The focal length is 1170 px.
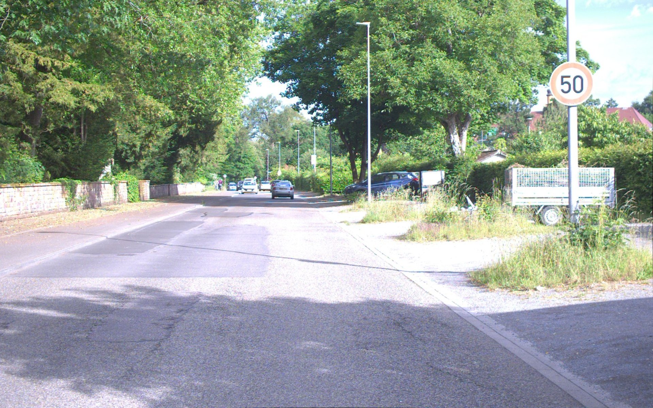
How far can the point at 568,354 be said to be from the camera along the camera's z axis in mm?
9239

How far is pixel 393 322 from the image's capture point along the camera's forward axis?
1104 cm

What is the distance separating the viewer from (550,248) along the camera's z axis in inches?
607

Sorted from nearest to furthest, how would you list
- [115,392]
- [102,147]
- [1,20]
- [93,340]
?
[115,392] < [93,340] < [1,20] < [102,147]

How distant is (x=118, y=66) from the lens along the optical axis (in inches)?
1871

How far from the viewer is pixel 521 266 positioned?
49.7ft

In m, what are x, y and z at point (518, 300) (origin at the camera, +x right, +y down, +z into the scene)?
(2.17, 1.11, 13.00)

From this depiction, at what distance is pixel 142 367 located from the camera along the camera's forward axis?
813 centimetres

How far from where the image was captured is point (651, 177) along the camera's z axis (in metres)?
31.7

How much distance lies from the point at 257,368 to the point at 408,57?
154ft

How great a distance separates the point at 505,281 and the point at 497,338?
4.84 meters

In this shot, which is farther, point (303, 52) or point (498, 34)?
point (303, 52)

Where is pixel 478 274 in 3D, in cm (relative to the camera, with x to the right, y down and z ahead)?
(218, 105, 1651)

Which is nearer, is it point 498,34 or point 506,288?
point 506,288

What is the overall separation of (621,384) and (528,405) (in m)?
1.16

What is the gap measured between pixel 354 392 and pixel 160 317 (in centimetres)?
406

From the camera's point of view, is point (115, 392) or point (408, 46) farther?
point (408, 46)

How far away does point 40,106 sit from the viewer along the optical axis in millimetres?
47468

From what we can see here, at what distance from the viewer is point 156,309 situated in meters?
11.6

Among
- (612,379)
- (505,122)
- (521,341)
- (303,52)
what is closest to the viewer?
(612,379)

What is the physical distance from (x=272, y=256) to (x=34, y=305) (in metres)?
8.21

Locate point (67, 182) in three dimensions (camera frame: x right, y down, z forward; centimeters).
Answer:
(-1050, -72, 4769)

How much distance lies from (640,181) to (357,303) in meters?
21.5
